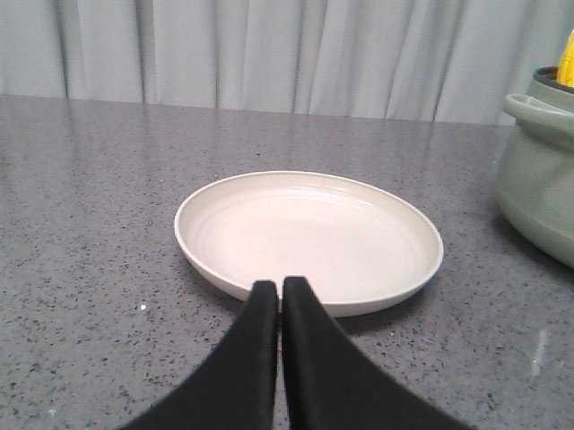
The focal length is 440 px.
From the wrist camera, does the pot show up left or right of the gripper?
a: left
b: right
b

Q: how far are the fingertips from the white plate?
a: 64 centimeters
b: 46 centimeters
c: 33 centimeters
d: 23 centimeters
d

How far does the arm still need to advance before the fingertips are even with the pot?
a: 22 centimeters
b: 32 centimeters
a

